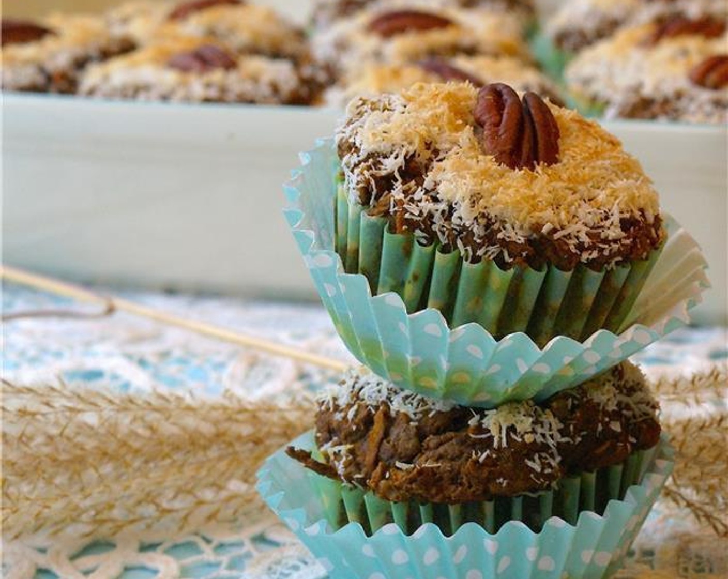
What's the camera depth reading for the cupcake liner at x=465, y=345? Use centimetres. Answer in JSON.
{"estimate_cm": 34.7}
Answer this for the image: the background muffin at x=197, y=76 closer to the camera than the bottom muffin at x=482, y=449? Answer in JSON.
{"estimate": false}
Next, the distance between the cupcake liner at x=465, y=345 and the bottom muffin at x=482, y=449. Use centimetres. Answer in JSON.
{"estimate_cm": 2.1}
